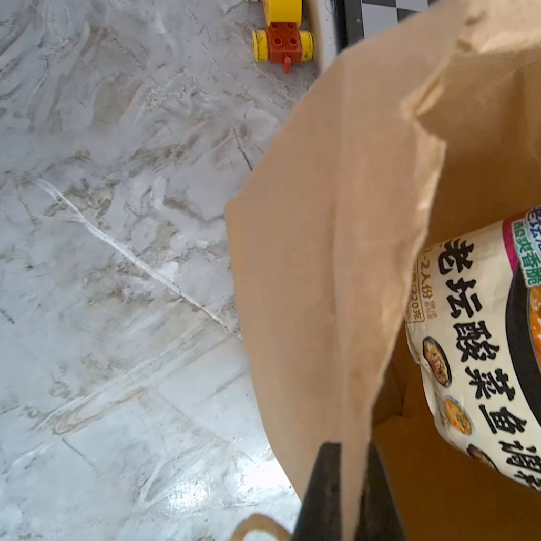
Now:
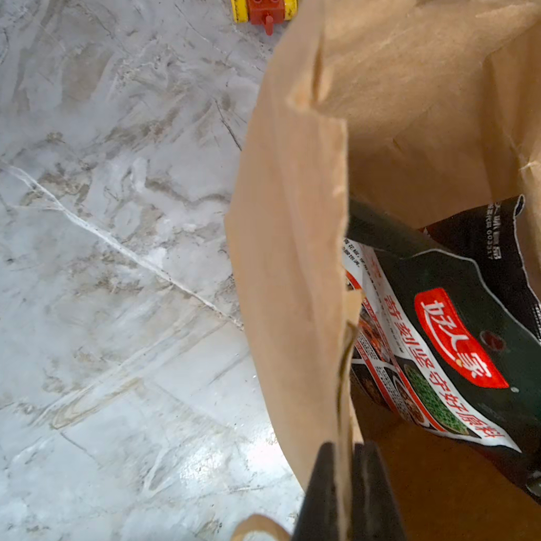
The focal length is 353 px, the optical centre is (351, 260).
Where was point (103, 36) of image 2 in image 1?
[135, 67]
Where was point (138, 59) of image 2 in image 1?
[165, 88]
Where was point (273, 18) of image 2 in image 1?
[291, 59]
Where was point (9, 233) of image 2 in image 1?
[32, 241]
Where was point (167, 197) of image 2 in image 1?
[183, 215]
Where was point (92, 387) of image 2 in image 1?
[97, 394]
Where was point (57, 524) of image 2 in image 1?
[49, 533]
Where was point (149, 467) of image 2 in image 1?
[146, 478]
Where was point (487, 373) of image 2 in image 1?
moved
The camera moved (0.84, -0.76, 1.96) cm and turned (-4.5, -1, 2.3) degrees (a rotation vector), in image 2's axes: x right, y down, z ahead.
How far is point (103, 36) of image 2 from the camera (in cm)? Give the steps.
Same point in image 1: (135, 67)
Lens distortion: small, but non-square pixels can throw off triangulation
Depth by eye ≈ 31.5 cm
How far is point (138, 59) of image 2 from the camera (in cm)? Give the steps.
Same point in image 1: (165, 88)
Lens distortion: small, but non-square pixels can throw off triangulation
Depth by eye ≈ 32.1 cm
